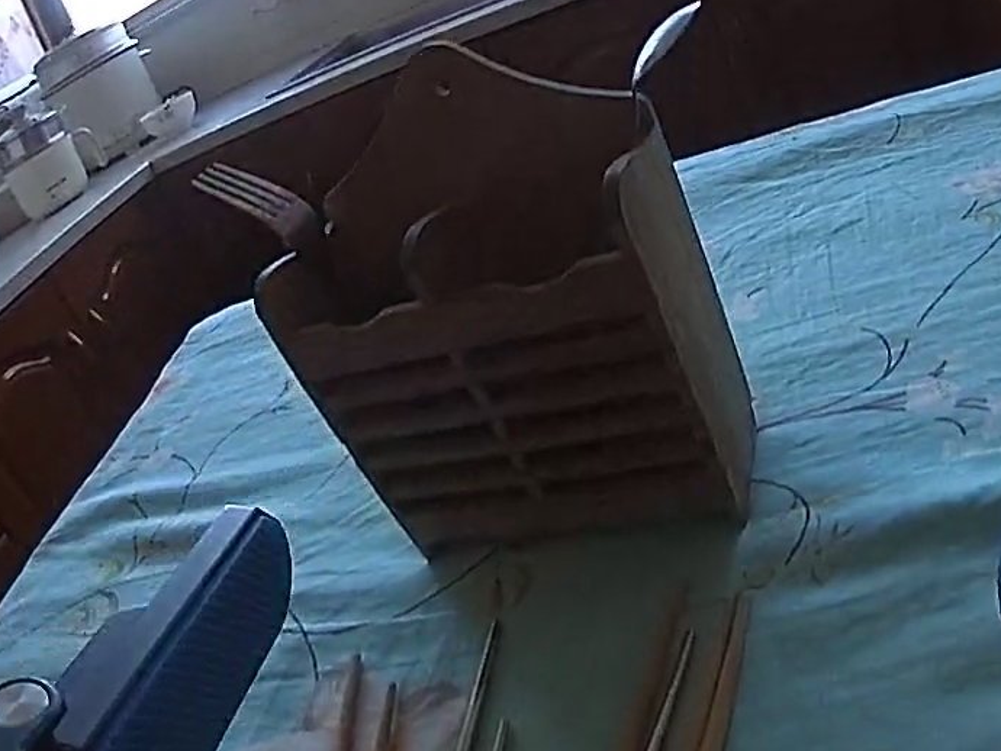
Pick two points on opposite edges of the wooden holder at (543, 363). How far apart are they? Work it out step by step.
Physical size ≈ 17.3 cm
Edge pixels: (407, 67), (566, 533)
Size in pixels = √((566 - 407)² + (533 - 67)²) = 492 px
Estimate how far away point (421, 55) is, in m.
0.30
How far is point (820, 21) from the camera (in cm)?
120.7
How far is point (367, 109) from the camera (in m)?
1.33
